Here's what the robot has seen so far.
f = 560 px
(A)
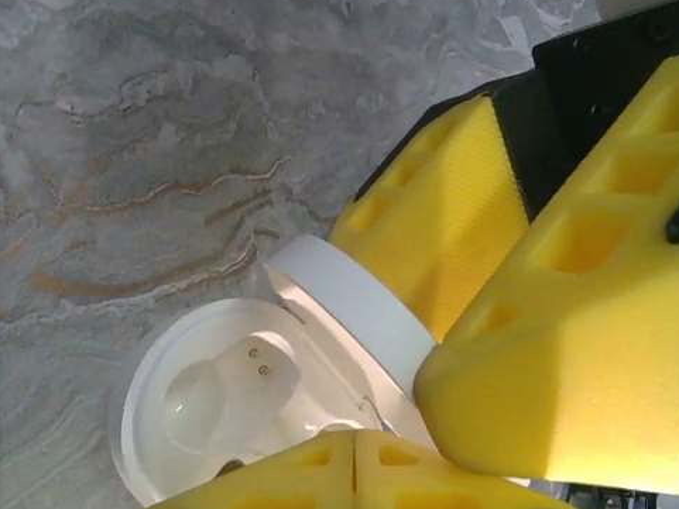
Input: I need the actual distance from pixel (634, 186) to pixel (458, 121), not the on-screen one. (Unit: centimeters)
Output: 5.2 cm
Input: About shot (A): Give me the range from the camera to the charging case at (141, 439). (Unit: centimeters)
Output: 10.4 cm
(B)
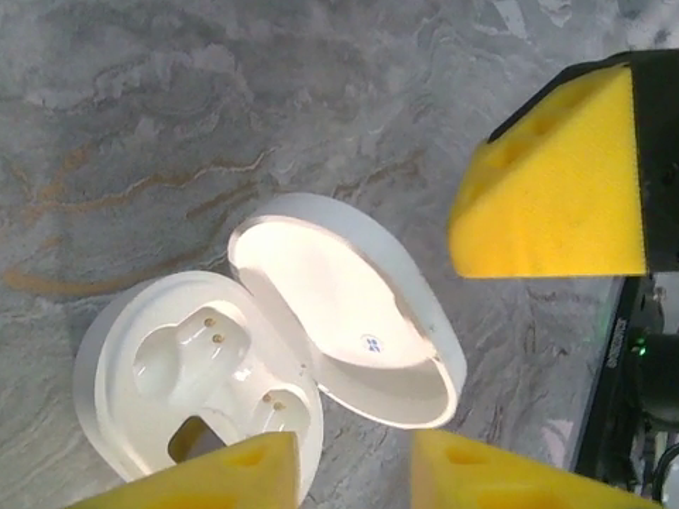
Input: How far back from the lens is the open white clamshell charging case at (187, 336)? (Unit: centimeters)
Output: 10.7 cm
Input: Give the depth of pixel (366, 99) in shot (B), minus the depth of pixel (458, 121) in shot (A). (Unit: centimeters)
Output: 6.1 cm
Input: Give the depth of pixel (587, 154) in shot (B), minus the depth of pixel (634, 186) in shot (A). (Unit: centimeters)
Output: 6.6 cm
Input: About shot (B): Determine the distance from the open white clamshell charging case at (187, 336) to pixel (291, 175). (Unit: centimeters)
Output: 6.0 cm
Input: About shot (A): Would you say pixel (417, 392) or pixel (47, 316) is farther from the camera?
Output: pixel (47, 316)
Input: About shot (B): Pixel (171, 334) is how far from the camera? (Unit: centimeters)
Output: 10.4 cm
